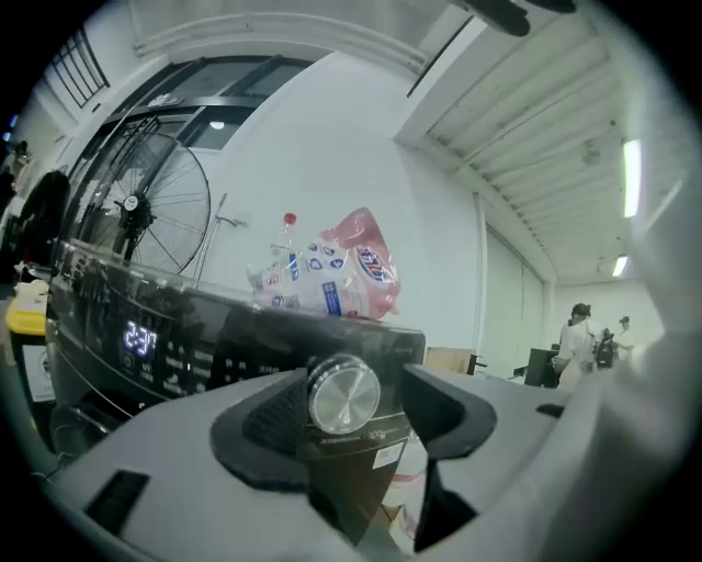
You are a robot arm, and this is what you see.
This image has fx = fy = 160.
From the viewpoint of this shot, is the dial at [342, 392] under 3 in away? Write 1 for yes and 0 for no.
0
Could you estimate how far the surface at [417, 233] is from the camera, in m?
About 1.145 m.
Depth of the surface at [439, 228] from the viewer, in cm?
Its depth is about 123.2 cm.
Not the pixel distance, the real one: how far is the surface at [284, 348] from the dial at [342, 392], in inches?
About 2.2 in apart.
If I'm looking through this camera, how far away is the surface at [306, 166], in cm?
Looks like 91.5 cm.
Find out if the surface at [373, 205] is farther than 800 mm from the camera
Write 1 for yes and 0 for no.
1
